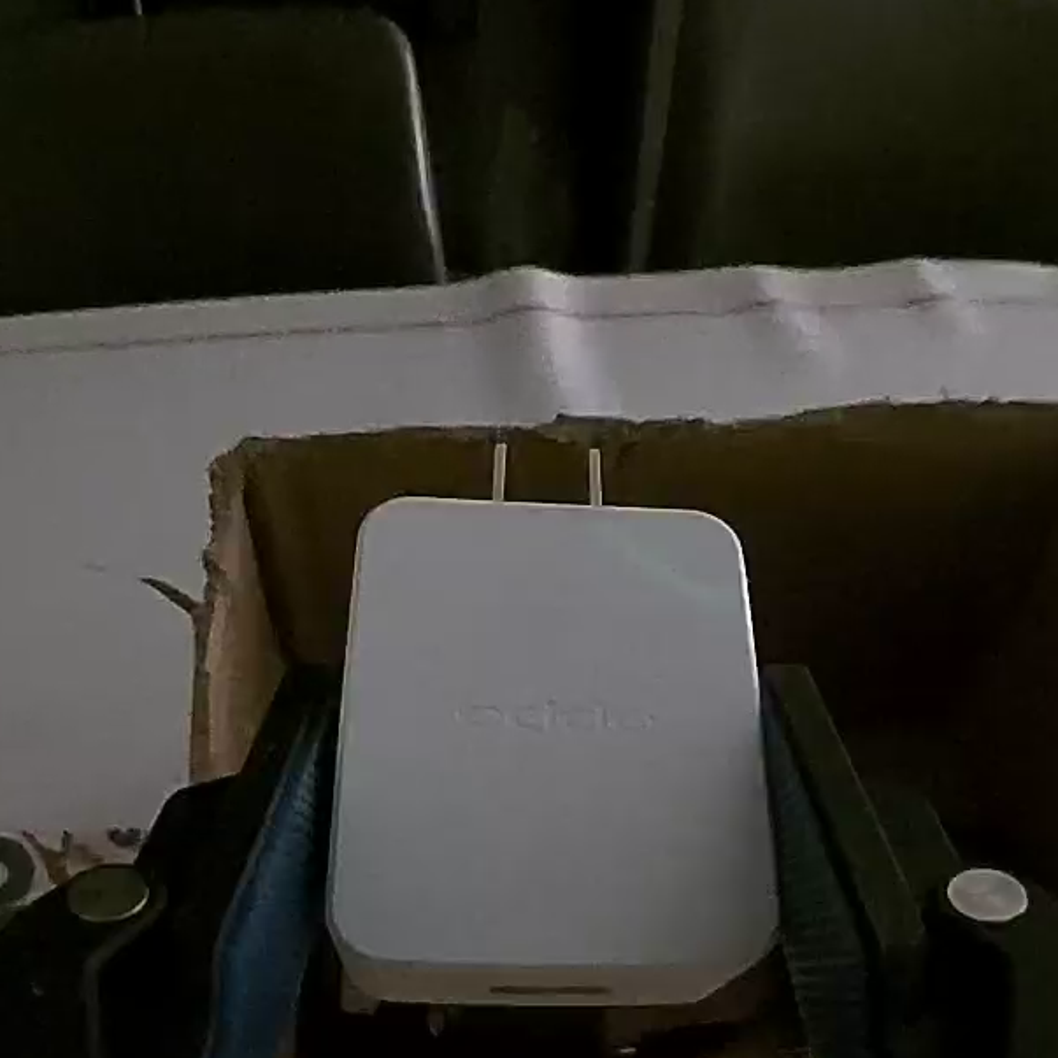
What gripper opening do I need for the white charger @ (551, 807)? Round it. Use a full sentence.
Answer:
From the image, the width of the white charger @ (551, 807) is estimated at 0.04m.
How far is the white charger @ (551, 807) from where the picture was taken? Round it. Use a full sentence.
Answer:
From the viewpoint of this photo, the white charger @ (551, 807) is 0.10m away.
